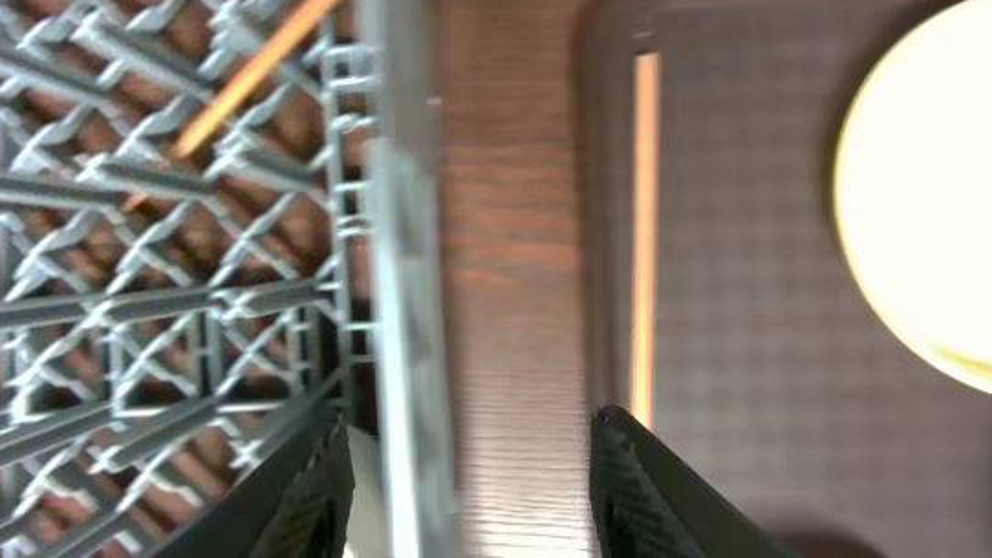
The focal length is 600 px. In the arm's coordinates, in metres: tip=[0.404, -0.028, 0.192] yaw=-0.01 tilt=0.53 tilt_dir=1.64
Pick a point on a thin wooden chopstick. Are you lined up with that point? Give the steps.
Thin wooden chopstick: at (646, 66)
Where the gripper would land: (475, 327)
Error right in the picture: about 0.083 m
Error up in the picture: about 0.128 m
Picture right, in the arm's axes = (cos(yaw), sin(yaw)) = (cos(-0.01), sin(-0.01)) = (1.000, -0.010)
Picture up, in the arm's axes = (-sin(yaw), cos(yaw)) = (0.010, 1.000)
Move = error right * picture right + error up * picture up = 0.083 * (1.000, -0.010) + 0.128 * (0.010, 1.000) = (0.084, 0.127) m
Goal = tip + move = (0.404, -0.028) + (0.084, 0.127) = (0.488, 0.099) m
Length of the move = sqrt(0.084^2 + 0.127^2) = 0.152 m
Lined up (within 0.02 m)? 0.152 >= 0.02, so no
